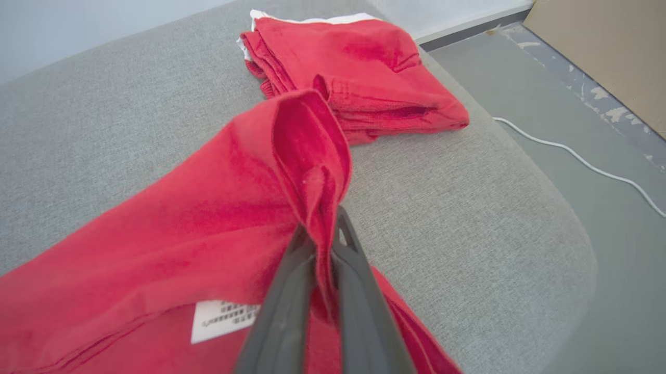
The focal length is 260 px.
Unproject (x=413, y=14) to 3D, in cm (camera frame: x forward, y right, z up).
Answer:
(65.9, 21.1, 50.0)

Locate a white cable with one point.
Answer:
(583, 161)

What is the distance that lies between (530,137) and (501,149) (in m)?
0.632

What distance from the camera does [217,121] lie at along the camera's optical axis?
21.7cm

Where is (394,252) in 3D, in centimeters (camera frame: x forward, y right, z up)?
(18.1, 4.4, -3.3)

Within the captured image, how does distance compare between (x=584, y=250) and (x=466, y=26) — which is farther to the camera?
(x=466, y=26)

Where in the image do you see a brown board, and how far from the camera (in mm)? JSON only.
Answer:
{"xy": [603, 47], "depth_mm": 736}

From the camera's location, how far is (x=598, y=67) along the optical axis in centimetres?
77.4

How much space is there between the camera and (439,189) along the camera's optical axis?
0.671 feet

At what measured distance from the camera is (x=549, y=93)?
0.776m

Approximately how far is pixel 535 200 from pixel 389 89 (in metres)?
0.154

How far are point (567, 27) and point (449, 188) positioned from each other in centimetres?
106.1

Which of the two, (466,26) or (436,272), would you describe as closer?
(436,272)

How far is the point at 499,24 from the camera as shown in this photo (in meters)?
0.869

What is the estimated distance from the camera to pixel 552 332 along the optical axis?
171 millimetres

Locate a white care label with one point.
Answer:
[221, 319]

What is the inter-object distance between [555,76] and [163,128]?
1113 mm

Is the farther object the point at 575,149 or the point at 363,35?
the point at 575,149

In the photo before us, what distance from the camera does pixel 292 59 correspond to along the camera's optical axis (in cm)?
18.5

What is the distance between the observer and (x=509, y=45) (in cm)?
87.8
